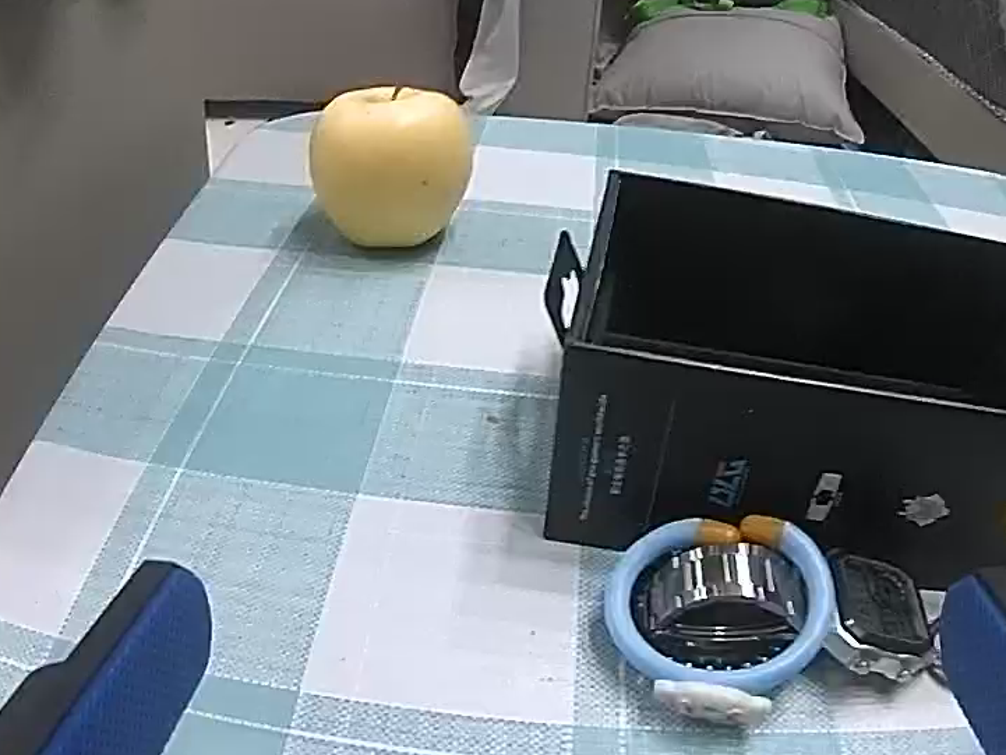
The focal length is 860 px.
### Distance of the yellow apple from the lens? I need it in millimeters. Format: JSON
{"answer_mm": 353}

### 200 mm wide hole, the yellow apple pass or not
Format: JSON
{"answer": true}

### So how far away from us is the black box in this picture? I need it in millimeters. Format: JSON
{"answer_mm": 216}

